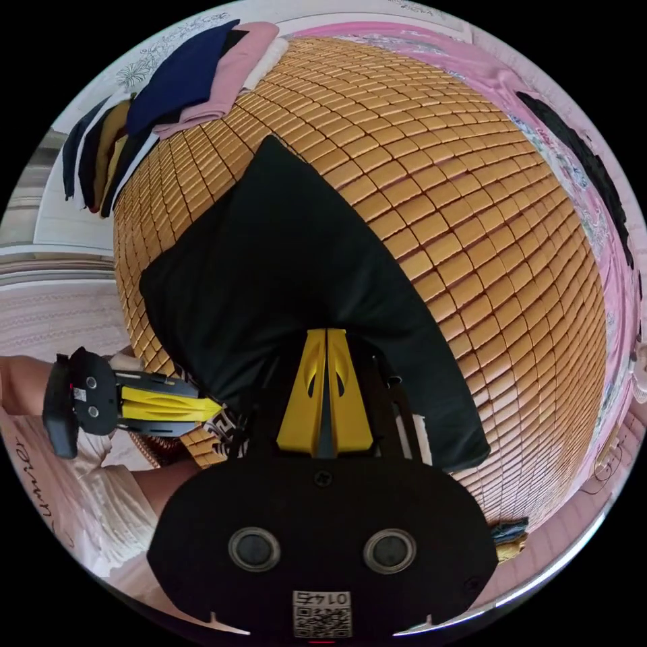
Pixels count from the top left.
Point [217, 239] has a depth from the camera of 0.16 meters.
The camera's distance to point [247, 199] comes out to 0.15 meters.
Point [368, 330] has a depth from the camera of 0.15 meters.
Point [349, 205] is at a depth of 0.14 meters.
As the crow flies, point [456, 264] to point [349, 205] is 0.10 meters.
The depth at point [435, 352] is 0.15 meters.
